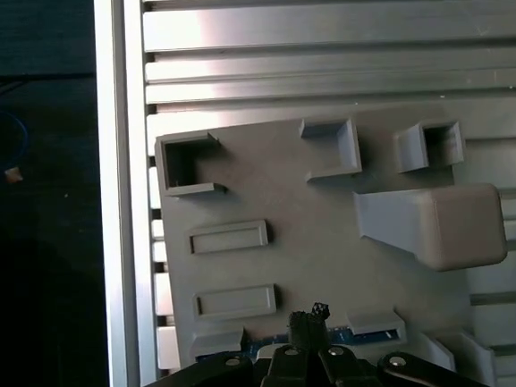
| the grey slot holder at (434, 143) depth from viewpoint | 9.8 inches |
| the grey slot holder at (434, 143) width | 1.8 inches |
